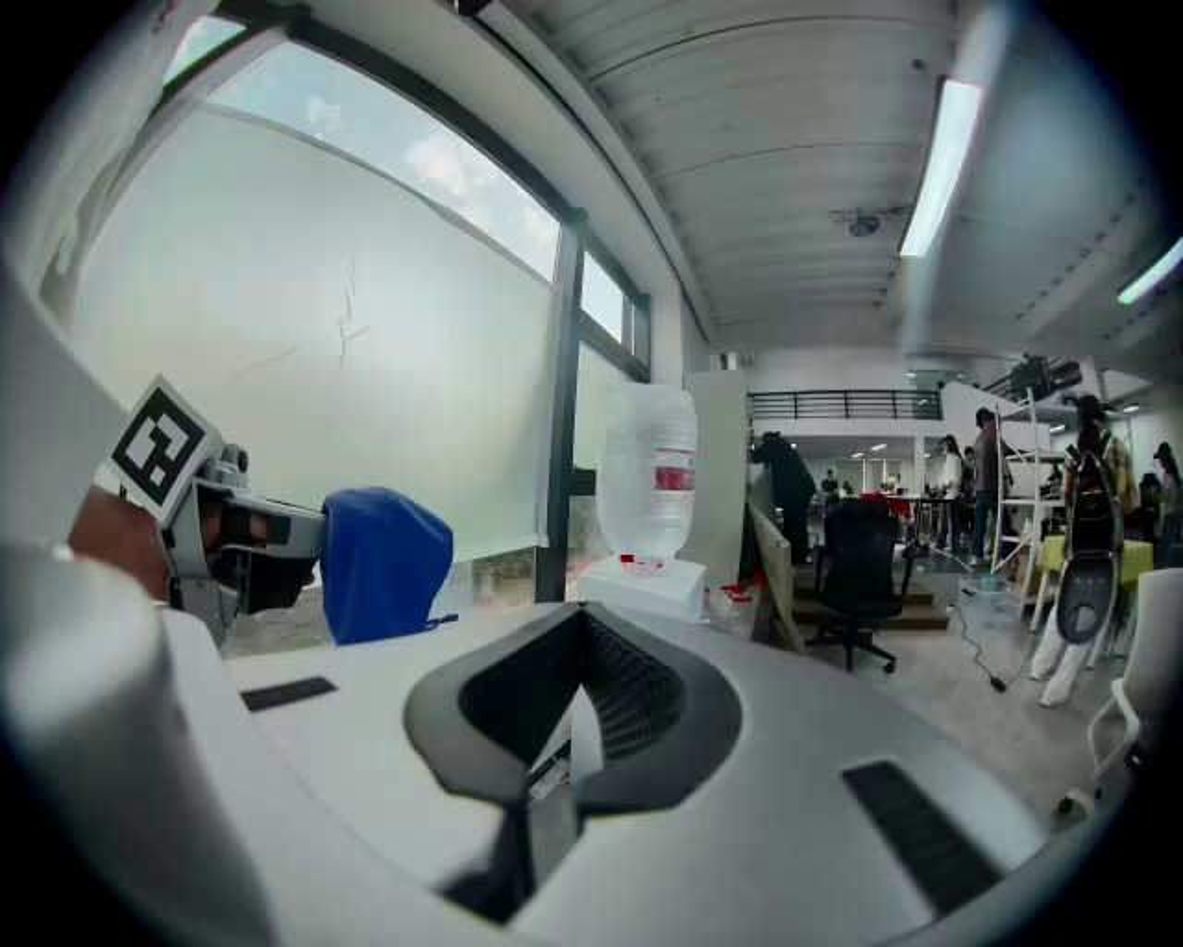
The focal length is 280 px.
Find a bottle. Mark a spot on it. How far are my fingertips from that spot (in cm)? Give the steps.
Where the fingertips would meet: pixel (571, 600), depth ≈ 10.7 cm
Bottle: pixel (651, 422), depth ≈ 62.3 cm
Ahead = object depth − fingertip depth = 62.3 − 10.7 = 51.6 cm
Right of the fingertips ≈ 15.0 cm
Down from the fingertips ≈ -15.9 cm
Distance = √(ahead² + right² + down²) = √(51.6² + 15.0² + (-15.9)²) = 56.0 cm
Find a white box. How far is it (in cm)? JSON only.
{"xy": [671, 592], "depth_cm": 58.2}
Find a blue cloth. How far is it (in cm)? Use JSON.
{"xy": [389, 550], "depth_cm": 17.1}
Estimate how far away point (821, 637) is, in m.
1.473
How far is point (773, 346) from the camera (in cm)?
249.6
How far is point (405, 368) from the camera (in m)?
0.737
